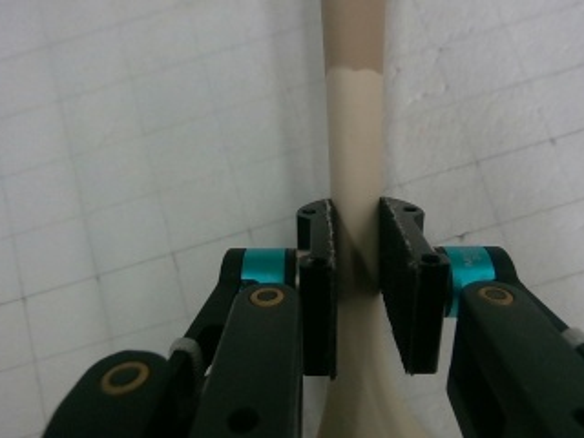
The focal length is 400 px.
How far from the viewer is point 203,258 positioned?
0.11m

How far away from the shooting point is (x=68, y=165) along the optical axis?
0.394 feet

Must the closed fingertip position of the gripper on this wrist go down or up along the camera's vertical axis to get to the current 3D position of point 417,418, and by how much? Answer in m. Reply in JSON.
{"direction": "down", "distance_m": 0.039}

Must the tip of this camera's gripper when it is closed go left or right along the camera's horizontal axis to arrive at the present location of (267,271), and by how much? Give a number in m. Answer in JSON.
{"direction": "left", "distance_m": 0.020}

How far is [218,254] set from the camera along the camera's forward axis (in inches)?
4.36

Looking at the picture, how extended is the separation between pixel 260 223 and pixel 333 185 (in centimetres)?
2.5

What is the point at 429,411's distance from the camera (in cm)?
9.0

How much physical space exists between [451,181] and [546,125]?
0.03 m

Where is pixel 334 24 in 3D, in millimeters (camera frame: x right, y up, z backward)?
(10, 47, -95)

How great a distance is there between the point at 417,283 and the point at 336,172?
37 mm

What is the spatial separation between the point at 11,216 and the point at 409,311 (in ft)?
0.38

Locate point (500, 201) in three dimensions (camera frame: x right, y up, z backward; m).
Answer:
(0.057, 0.005, -0.104)

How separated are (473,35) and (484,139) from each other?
32 mm

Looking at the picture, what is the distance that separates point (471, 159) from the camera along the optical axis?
107 millimetres

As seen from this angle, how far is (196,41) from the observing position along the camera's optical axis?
121 millimetres

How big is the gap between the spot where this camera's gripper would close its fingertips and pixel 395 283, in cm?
3.2

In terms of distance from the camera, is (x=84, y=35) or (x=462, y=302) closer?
(x=462, y=302)

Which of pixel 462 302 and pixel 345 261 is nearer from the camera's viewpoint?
pixel 462 302

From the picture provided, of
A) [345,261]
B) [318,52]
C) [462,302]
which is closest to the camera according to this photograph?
[462,302]

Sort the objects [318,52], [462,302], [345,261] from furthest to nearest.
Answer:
[318,52] > [345,261] > [462,302]

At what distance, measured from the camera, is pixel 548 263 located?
0.328 ft

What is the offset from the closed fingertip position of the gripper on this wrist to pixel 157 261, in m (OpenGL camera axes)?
(-0.053, -0.004, -0.001)

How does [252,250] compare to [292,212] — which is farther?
[292,212]

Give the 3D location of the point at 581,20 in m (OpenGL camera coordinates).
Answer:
(0.084, 0.057, -0.109)

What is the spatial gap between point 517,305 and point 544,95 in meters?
0.08

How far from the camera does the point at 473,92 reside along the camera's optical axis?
10.9 centimetres

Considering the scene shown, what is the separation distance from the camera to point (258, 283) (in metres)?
0.07
